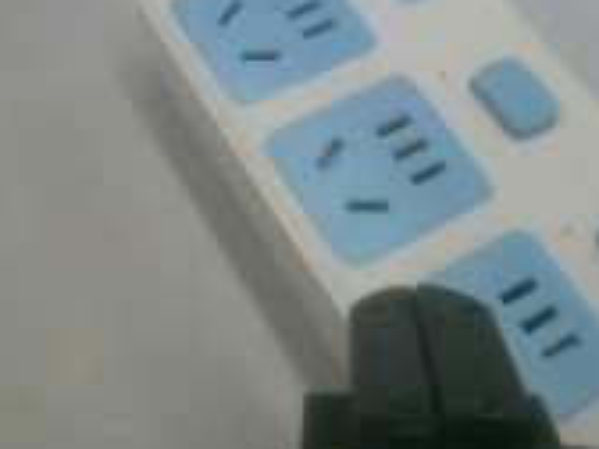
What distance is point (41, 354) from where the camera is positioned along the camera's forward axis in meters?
0.167

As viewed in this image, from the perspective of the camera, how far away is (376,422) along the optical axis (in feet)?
0.262

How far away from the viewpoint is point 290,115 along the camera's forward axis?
159mm

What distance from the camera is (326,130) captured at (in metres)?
0.157

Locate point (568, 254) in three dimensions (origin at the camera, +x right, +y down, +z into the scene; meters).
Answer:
(0.051, 0.006, 0.143)

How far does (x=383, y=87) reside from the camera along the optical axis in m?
0.162

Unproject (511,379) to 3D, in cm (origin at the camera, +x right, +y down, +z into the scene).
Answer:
(2.4, 1.8, 8.5)

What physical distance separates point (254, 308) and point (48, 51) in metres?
0.090

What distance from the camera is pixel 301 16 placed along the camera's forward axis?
0.563 ft

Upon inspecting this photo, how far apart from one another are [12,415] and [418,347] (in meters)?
0.102

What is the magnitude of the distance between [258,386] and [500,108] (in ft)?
0.248

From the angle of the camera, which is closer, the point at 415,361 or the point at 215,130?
the point at 415,361

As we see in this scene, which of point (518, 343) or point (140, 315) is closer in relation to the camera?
point (518, 343)

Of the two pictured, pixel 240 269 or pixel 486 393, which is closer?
pixel 486 393

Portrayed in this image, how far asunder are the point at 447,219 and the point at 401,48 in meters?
0.042

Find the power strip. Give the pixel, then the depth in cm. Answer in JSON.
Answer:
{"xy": [483, 176], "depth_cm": 15.1}

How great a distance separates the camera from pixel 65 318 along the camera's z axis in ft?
0.559

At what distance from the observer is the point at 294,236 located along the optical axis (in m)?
0.146
